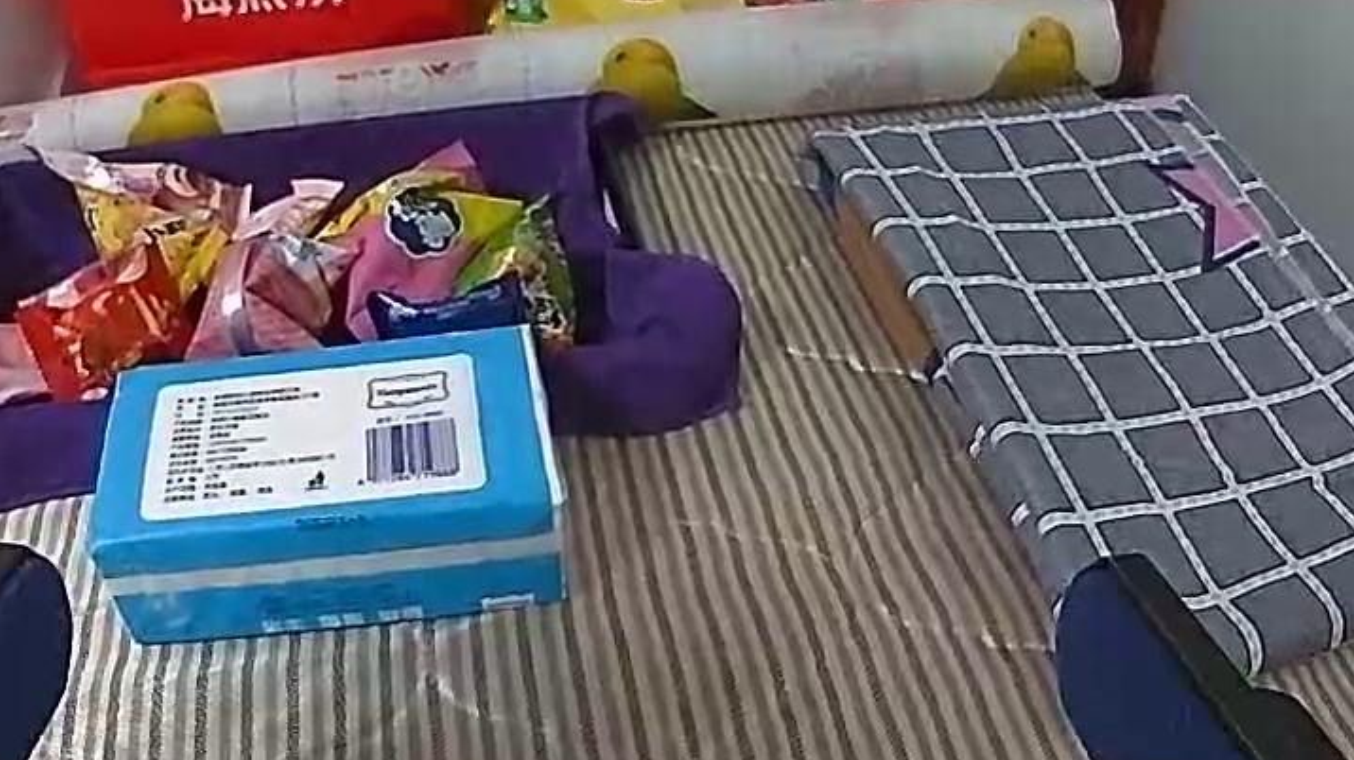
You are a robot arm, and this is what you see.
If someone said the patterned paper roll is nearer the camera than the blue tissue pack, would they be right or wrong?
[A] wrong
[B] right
A
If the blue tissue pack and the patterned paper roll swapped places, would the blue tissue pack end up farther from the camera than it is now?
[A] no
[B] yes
B
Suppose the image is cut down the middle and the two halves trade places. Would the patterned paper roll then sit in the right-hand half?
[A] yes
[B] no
A
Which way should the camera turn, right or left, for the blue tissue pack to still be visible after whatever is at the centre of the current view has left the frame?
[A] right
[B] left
B
